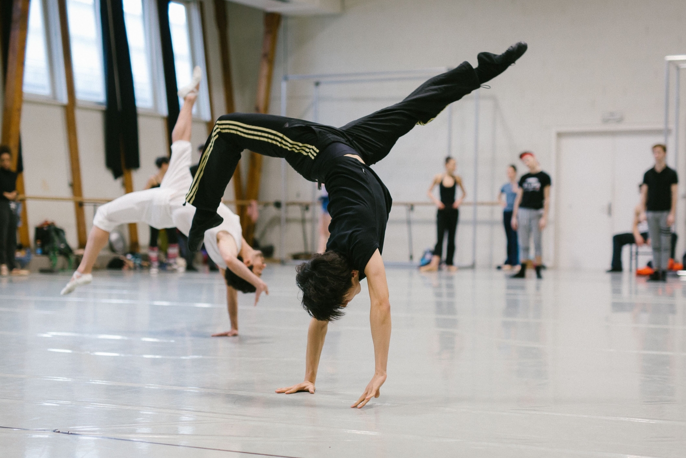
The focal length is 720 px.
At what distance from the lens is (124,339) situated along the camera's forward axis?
4.24 m

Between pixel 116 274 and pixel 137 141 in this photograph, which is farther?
pixel 137 141

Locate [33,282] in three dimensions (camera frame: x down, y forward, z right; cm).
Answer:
(60, 807, -350)

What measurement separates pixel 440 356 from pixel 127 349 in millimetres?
1681

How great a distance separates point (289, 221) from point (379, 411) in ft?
37.3

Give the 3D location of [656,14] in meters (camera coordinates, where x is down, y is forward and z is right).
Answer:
(-3.35, 11.30, 4.89)

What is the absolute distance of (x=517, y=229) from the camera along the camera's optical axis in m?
9.69

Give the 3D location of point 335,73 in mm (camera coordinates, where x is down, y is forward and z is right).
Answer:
(-2780, 12905, -141)

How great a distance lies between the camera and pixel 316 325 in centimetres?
286

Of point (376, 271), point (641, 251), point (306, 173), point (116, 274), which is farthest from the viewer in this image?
point (641, 251)

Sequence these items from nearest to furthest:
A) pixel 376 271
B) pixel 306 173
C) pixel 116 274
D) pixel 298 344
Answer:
pixel 376 271, pixel 306 173, pixel 298 344, pixel 116 274

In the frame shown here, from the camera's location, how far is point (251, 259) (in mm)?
4273

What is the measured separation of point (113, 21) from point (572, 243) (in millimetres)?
8231

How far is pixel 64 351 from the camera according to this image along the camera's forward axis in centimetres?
379

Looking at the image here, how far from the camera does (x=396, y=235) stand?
42.5 ft

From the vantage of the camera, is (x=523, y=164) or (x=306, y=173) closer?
(x=306, y=173)

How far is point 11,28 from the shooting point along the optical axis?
370 inches

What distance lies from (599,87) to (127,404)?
10694 millimetres

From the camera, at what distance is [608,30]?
38.1 feet

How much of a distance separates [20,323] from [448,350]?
2839mm

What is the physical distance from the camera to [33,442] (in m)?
2.14

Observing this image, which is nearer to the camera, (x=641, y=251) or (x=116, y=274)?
(x=116, y=274)

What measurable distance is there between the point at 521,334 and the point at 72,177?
8.22 meters
